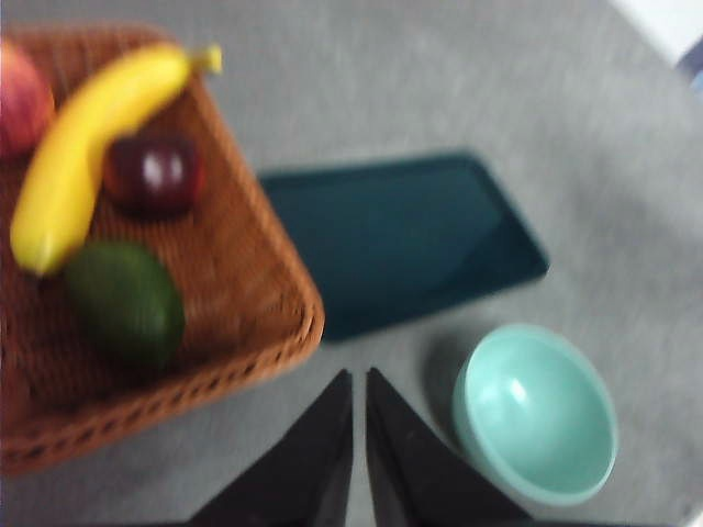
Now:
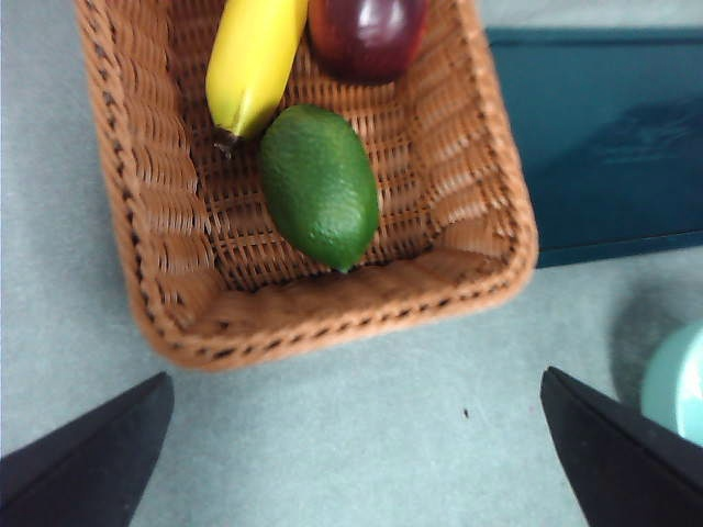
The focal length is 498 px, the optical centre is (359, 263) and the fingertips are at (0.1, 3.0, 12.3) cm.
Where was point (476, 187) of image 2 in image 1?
[269, 282]
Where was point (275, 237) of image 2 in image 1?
[89, 357]
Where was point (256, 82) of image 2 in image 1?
[56, 229]
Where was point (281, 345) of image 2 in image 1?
[93, 435]
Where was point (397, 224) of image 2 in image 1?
[212, 324]
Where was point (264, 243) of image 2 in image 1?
[78, 363]
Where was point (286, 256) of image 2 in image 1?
[102, 370]
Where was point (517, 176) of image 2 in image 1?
[296, 265]
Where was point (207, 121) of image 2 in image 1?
[12, 269]
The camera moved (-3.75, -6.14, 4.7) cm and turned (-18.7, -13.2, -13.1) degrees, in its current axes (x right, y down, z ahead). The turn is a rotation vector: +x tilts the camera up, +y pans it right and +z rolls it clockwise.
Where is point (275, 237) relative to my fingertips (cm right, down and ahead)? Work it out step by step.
Match in image 1: (89, 357)
Lens distortion: small
With the camera's turn undone = (89, 357) rotated by (18.7, 13.2, 13.1) degrees = (226, 146)
Shift in y = 146 - 237 = -91 px
Pixels from centre = 146 - 263 = -117 px
Depth = (focal length * move down - pixels from centre * move ahead) / shift = (498 * (-6.14) - (-117) * 4.7) / (-91) = (-3057.72 - (-549.9)) / (-91) = -2507.82 / (-91) = 27.6 cm
Right of the camera = (x - centre x) * depth / focal length = (275 - 359) * 27.6 / 498 = -4.7 cm
Down from the camera = (y - centre y) * depth / focal length = (237 - 263) * 27.6 / 498 = -1.4 cm
Offset = (right, down, depth) - fingertips = (-4.7, -1.4, 27.6) - (0.1, 3.0, 12.3) = (-4.8, -4.4, 15.3) cm
Is that point where the fingertips would close? no
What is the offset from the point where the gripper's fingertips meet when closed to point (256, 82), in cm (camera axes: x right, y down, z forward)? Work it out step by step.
Match in image 1: (56, 229)
Lens distortion: small
With the camera's turn undone = (56, 229) rotated by (18.7, 13.2, 13.1) degrees = (209, 12)
Shift in y = 12 - 82 = -70 px
Pixels from centre = 12 - 263 = -251 px
Depth = (focal length * move down - pixels from centre * move ahead) / shift = (498 * (-6.14) - (-251) * 4.7) / (-70) = (-3057.72 - (-1179.7)) / (-70) = -1878.02 / (-70) = 26.8 cm
Right of the camera = (x - centre x) * depth / focal length = (256 - 359) * 26.8 / 498 = -5.5 cm
Down from the camera = (y - centre y) * depth / focal length = (82 - 263) * 26.8 / 498 = -9.7 cm
Offset = (right, down, depth) - fingertips = (-5.5, -9.7, 26.8) - (0.1, 3.0, 12.3) = (-5.6, -12.7, 14.5) cm
Is that point where the fingertips would close? no
